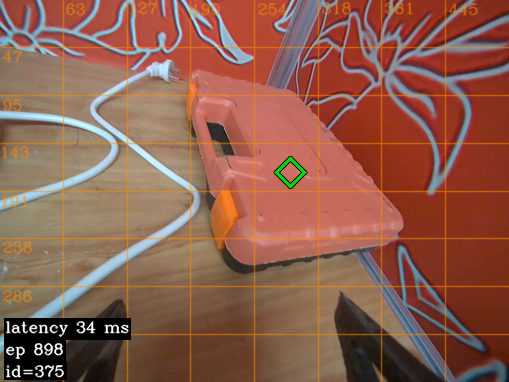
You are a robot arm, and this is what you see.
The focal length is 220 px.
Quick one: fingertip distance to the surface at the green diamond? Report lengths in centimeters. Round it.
roughly 14 centimetres
